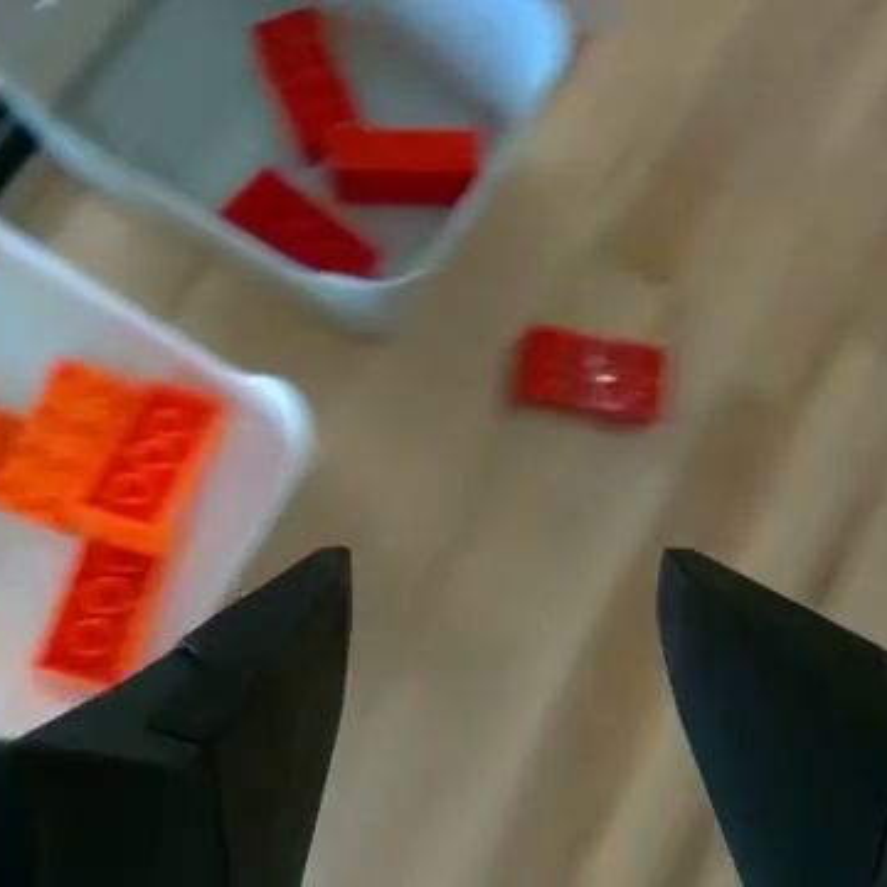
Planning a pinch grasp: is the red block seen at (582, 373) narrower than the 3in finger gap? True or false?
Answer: True.
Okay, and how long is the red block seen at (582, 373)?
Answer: Around 2.4in.
